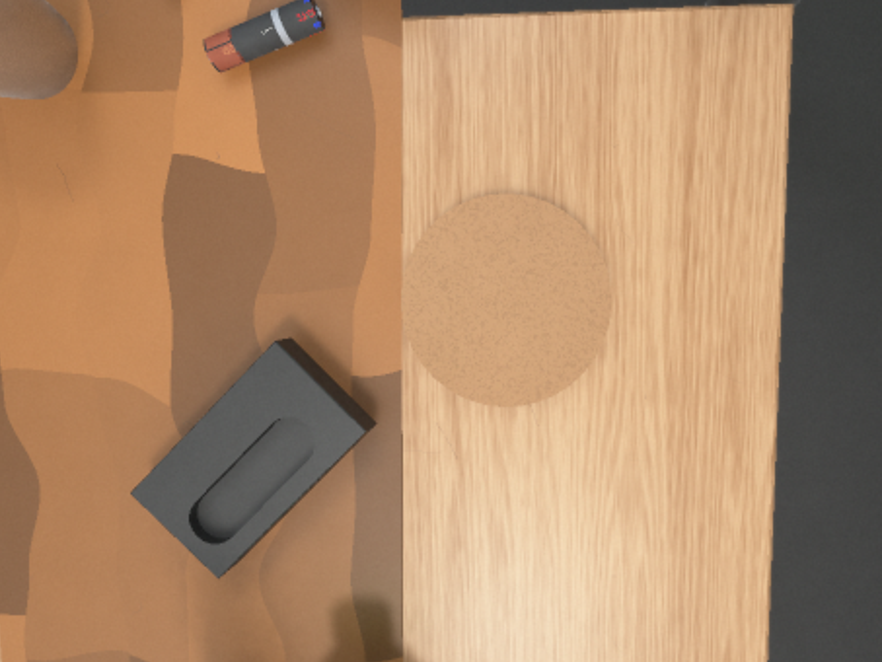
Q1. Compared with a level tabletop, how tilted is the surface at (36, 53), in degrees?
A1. 84 deg

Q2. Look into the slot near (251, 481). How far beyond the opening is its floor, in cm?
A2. 0.8 cm

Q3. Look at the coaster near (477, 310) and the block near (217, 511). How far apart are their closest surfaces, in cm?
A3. 3.5 cm

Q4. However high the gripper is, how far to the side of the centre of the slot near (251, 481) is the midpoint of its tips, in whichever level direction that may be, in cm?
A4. 13.7 cm

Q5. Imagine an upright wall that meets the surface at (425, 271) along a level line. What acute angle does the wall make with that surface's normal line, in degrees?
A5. 0 deg

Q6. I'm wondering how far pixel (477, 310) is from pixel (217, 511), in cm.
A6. 15.2 cm

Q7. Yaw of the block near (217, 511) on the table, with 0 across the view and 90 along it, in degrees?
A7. 45 deg

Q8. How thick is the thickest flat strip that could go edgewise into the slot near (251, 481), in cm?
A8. 2.3 cm

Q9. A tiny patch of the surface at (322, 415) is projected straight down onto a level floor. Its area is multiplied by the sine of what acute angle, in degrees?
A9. 90 deg

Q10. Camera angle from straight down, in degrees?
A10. 10 deg

